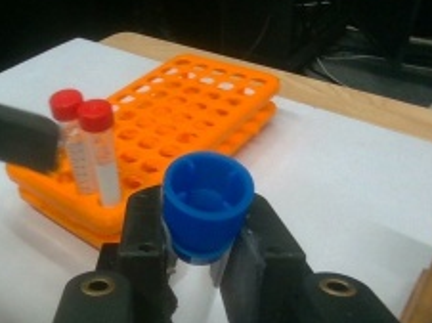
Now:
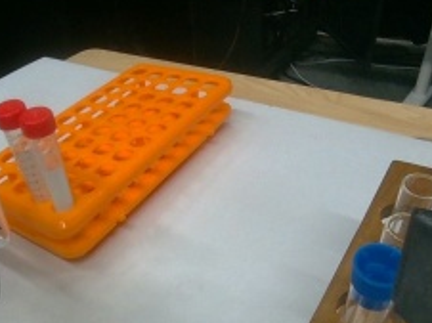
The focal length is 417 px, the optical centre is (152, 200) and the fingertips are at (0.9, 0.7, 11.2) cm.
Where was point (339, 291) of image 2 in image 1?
[422, 322]
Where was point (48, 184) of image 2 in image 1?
[98, 178]
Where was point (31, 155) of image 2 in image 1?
[84, 148]
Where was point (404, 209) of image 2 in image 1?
out of view
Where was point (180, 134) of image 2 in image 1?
[228, 133]
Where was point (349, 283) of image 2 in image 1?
out of view
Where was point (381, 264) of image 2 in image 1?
out of view
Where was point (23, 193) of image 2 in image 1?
[67, 183]
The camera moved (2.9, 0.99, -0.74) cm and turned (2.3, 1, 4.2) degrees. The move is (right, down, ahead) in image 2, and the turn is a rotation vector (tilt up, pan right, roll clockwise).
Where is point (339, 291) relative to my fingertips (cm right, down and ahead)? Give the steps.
Same point in image 1: (422, 322)
Lens distortion: small
With the camera's turn undone = (422, 322) rotated by (-2.3, -1, -4.2) degrees = (424, 319)
Disparity in x = 424 - 339 = 85 px
Pixels from centre = 424 - 152 = 272 px
Depth = (focal length * move right - pixels from centre * move ahead) / disparity = (417 * 2.9 - 272 * (-0.74)) / 85 = (1209.3 - (-201.28)) / 85 = 1410.58 / 85 = 16.6 cm
Right of the camera = (x - centre x) * depth / focal length = (339 - 152) * 16.6 / 417 = 7.4 cm
Down from the camera = (y - centre y) * depth / focal length = (291 - 200) * 16.6 / 417 = 3.6 cm
From the fingertips = (right, down, depth) - fingertips = (7.4, 3.6, 16.6) - (0.9, 0.7, 11.2) = (6.5, 2.9, 5.4) cm
Would closing now pinch that exact spot? no
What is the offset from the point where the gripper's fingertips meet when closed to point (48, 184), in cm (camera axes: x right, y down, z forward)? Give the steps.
Same point in image 1: (98, 178)
Lens distortion: small
With the camera's turn undone = (98, 178) rotated by (-2.3, -1, -4.2) degrees = (90, 199)
Disparity in x = 90 - 48 = 42 px
Pixels from centre = 90 - 152 = -62 px
Depth = (focal length * move right - pixels from centre * move ahead) / disparity = (417 * 2.9 - (-62) * (-0.74)) / 42 = (1209.3 - 45.88) / 42 = 1163.42 / 42 = 27.7 cm
Right of the camera = (x - centre x) * depth / focal length = (48 - 152) * 27.7 / 417 = -6.9 cm
Down from the camera = (y - centre y) * depth / focal length = (184 - 200) * 27.7 / 417 = -1.1 cm
From the fingertips = (right, down, depth) - fingertips = (-6.9, -1.1, 27.7) - (0.9, 0.7, 11.2) = (-7.8, -1.8, 16.5) cm
Would closing now pinch that exact spot? no
